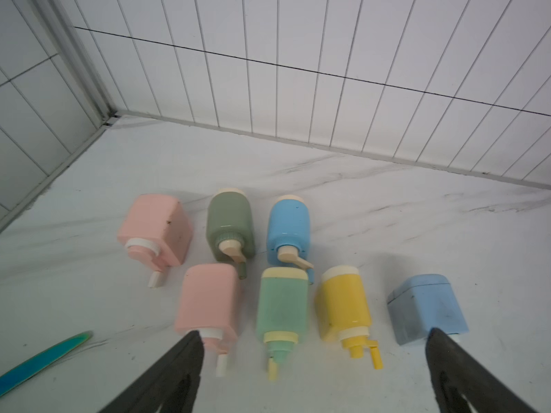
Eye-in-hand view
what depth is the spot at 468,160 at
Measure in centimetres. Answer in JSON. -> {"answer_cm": 48.1}
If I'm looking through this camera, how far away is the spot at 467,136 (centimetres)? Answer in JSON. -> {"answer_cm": 44.3}
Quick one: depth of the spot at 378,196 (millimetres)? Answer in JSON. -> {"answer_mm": 421}
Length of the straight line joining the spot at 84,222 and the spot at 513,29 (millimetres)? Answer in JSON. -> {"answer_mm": 704}
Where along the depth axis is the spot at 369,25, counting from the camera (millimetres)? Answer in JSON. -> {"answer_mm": 357}
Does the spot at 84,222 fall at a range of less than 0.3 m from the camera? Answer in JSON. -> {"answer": false}
